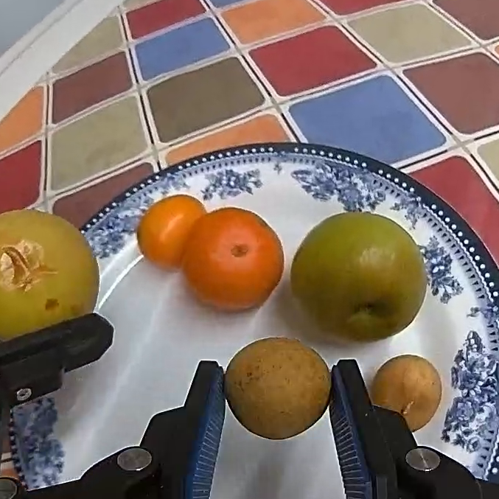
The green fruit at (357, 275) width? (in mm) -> about 46 mm
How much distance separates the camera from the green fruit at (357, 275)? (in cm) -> about 14.7 cm
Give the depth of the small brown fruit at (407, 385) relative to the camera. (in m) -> about 0.142 m
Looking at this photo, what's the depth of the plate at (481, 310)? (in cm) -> about 16.3 cm
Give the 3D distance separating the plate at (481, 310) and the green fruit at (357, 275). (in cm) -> about 5.8 cm
